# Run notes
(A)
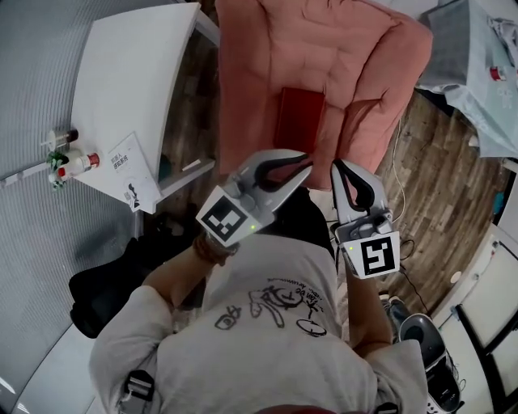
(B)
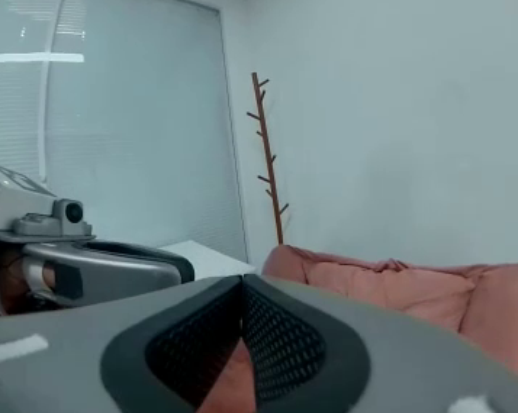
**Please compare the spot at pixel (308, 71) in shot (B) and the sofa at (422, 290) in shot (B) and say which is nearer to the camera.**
That's the sofa at (422, 290) in shot (B).

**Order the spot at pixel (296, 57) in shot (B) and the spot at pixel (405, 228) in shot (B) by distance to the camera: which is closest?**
The spot at pixel (405, 228) in shot (B), I think.

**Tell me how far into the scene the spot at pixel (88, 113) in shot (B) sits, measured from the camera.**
Looks like 812 mm.

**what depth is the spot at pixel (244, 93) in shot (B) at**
Roughly 1362 mm.

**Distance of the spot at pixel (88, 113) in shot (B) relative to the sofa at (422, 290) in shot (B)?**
I get 1355 mm.

